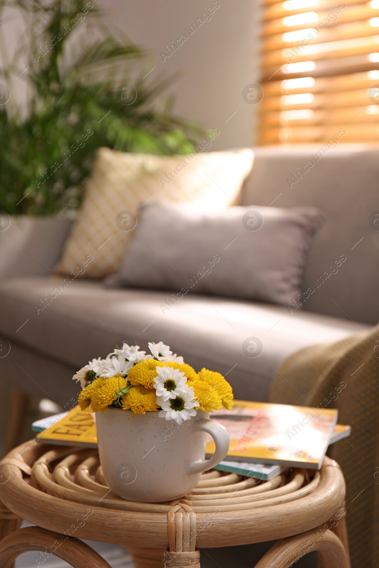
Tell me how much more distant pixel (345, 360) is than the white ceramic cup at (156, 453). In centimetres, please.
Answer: 40
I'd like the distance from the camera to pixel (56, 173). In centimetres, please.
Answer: 249
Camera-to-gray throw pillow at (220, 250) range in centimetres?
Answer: 183
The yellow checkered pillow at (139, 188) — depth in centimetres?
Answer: 214
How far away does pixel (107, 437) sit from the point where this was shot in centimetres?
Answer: 83
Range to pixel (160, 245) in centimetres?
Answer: 193
